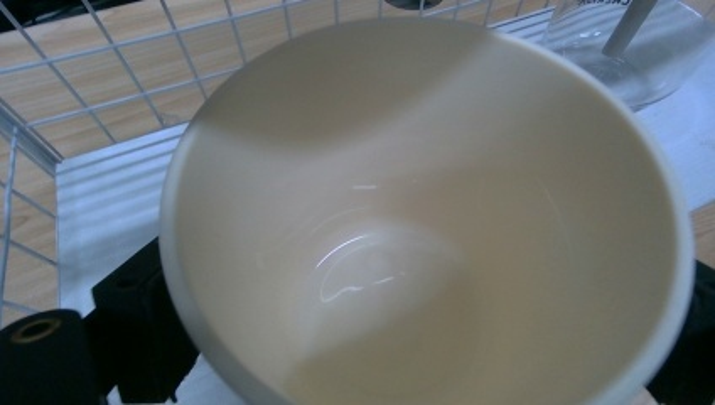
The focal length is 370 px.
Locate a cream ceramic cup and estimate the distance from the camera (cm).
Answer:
[427, 220], 12.3 cm

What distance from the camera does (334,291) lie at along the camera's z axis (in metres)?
0.12

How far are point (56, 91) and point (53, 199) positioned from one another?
0.281 feet

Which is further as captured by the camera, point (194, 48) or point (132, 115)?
point (194, 48)

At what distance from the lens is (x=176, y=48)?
0.808ft

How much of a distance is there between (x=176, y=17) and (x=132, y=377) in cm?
27.3

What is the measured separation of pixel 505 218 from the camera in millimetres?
101

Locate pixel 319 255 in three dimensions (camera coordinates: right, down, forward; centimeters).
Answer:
(-1.2, 1.7, 11.9)

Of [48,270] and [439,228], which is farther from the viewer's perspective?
[48,270]

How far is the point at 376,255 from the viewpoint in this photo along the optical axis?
4.83 inches

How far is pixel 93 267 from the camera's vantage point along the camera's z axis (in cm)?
14.9

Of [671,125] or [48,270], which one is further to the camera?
[671,125]

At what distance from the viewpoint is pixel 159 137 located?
185 mm

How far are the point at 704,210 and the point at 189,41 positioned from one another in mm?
317

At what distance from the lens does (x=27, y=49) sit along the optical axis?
9.63 inches

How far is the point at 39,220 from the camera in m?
0.18

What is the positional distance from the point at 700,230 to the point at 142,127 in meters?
0.30

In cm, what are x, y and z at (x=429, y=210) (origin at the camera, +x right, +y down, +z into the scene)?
(2.3, 0.2, 12.0)
